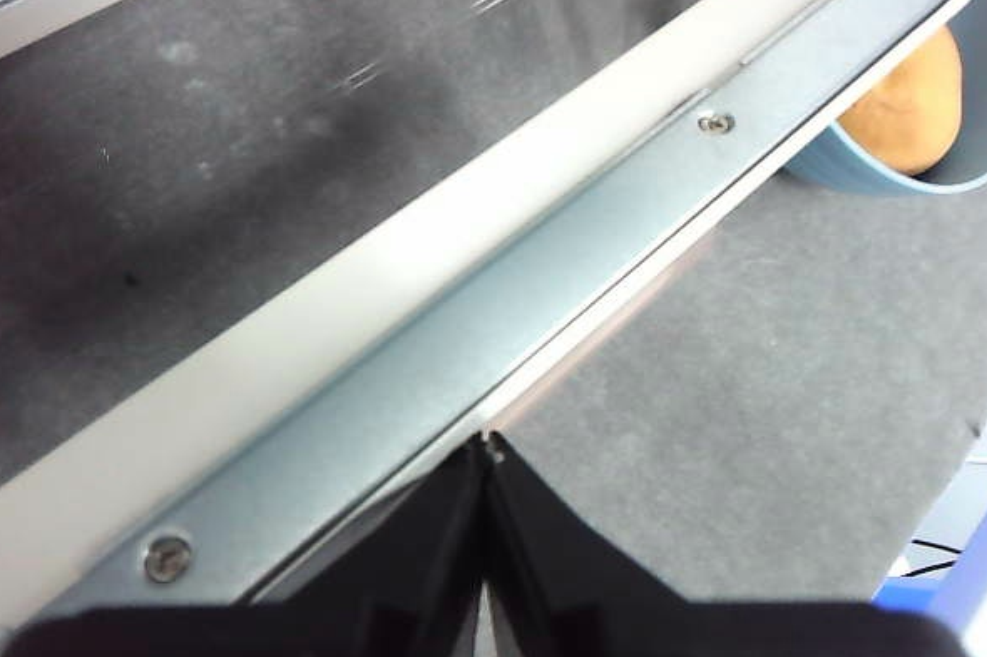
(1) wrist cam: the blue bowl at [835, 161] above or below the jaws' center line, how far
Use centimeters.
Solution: You need 2.5 cm up.
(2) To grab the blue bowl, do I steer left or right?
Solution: I'd say right.
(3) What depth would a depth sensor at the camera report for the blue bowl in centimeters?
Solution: Close to 26.2 cm.
